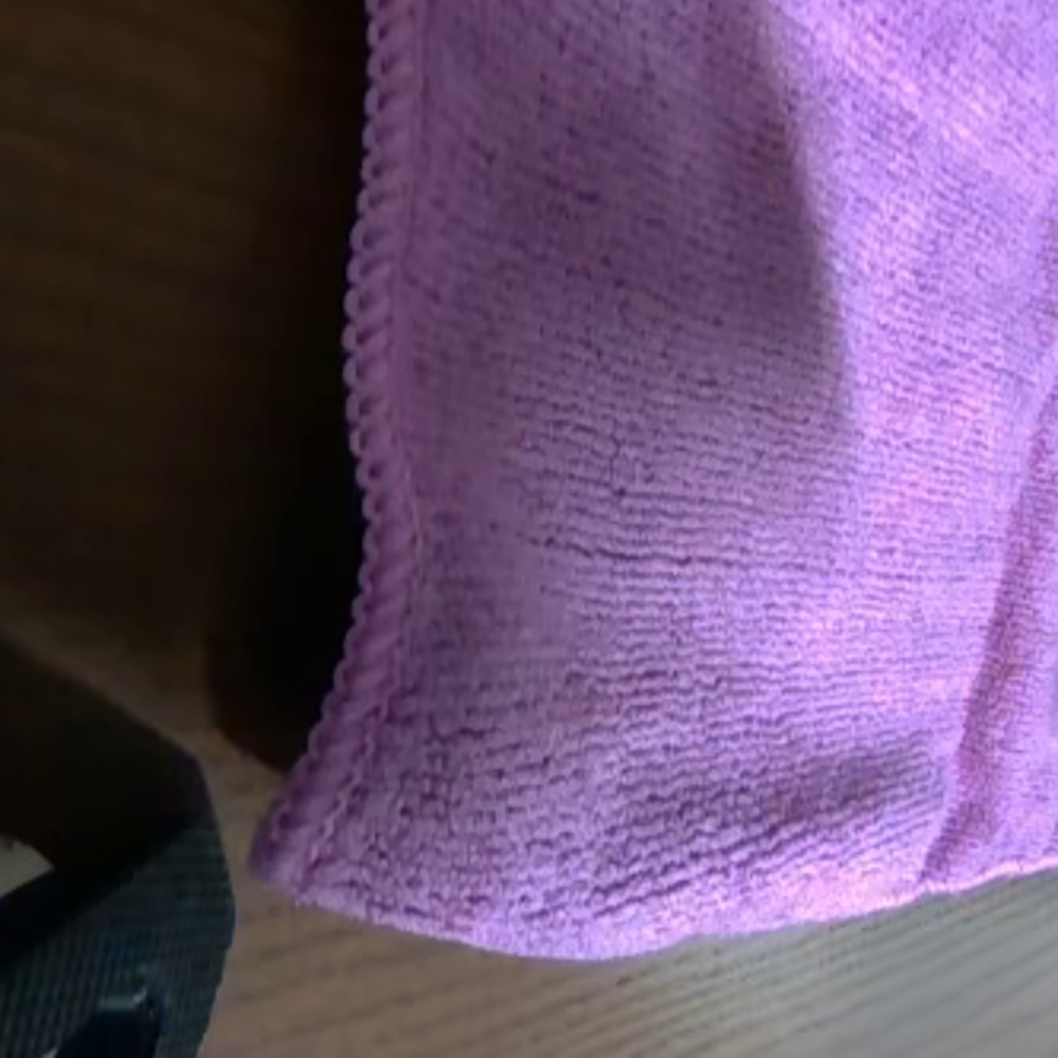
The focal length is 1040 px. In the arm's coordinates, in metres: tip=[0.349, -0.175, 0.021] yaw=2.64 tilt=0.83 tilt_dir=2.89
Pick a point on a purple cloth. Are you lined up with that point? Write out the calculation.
Purple cloth: at (853, 195)
Going straight down, the gripper lands at: (533, 773)
Gap right in the image: about 0.067 m
Gap up in the image: about 0.058 m
Image right, in the arm's axes = (cos(yaw), sin(yaw)) = (cos(2.64), sin(2.64)) = (-0.877, 0.481)
Image up, in the arm's axes = (-sin(yaw), cos(yaw)) = (-0.481, -0.877)
Move = gap right * image right + gap up * image up = 0.067 * (-0.877, 0.481) + 0.058 * (-0.481, -0.877) = (-0.087, -0.019) m
Target = tip + move = (0.349, -0.175) + (-0.087, -0.019) = (0.262, -0.194) m
Length of the move = sqrt((-0.087)^2 + (-0.019)^2) = 0.089 m
Lined up (within 0.02 m)? 0.089 >= 0.02, so no
